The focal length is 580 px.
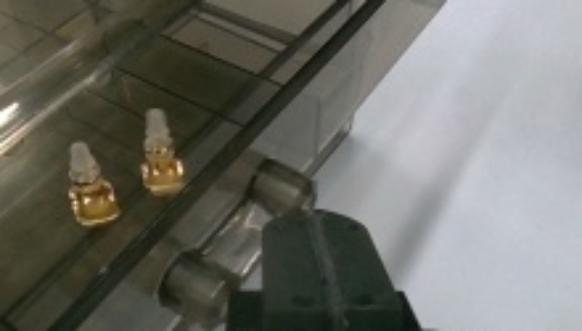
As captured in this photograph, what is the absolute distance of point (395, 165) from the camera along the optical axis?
232 mm

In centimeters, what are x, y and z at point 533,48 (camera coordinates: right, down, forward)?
(11.3, -5.4, 28.4)

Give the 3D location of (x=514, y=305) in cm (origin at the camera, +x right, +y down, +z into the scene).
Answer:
(7.4, 4.7, 19.3)

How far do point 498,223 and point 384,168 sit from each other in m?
0.05

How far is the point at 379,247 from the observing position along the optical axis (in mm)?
206

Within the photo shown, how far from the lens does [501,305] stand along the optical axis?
19.3 cm

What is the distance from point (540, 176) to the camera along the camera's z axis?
231 millimetres

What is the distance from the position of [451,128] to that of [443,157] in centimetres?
1.7

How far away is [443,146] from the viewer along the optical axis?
0.24 meters

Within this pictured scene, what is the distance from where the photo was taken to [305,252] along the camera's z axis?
0.307ft

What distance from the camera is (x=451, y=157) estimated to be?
0.775 ft

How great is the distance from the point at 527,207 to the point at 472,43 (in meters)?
0.10

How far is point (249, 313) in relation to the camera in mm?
83

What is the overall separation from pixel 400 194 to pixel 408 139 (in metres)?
0.03

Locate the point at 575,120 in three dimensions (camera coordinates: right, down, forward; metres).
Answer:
(0.120, -0.018, 0.253)

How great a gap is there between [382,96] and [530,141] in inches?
2.50

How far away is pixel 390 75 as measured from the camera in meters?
0.27
